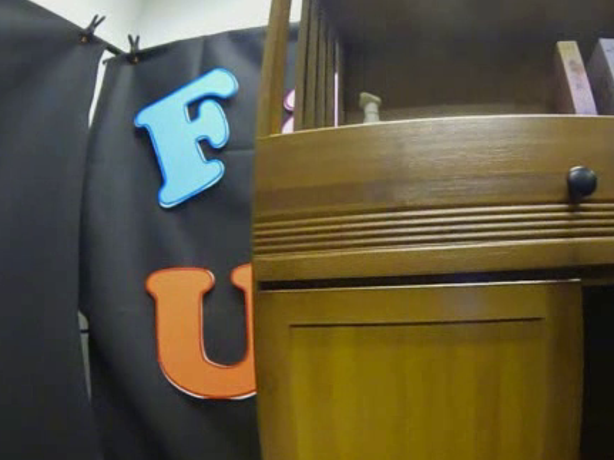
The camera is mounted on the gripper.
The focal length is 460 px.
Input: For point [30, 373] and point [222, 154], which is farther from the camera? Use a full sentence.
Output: Ranking point [30, 373] and point [222, 154] by depth, the farther comes out as point [222, 154].
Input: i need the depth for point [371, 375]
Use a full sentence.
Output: The camera sees point [371, 375] at a depth of 0.333 m.
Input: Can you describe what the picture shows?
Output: A brown wooden piece of furniture with a drawer and a door stands in front of a black cloth backdrop decorated with large colourful letters.
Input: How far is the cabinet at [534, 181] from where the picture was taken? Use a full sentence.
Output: In camera coordinates, the cabinet at [534, 181] has a depth of 0.330 m.
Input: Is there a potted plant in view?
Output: No, there isn't.
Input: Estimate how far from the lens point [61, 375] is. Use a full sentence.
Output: The distance between the camera and point [61, 375] comes out to 0.755 m.
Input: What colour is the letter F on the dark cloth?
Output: The letter F is light blue.
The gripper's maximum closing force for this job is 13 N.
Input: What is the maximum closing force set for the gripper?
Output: 13 N
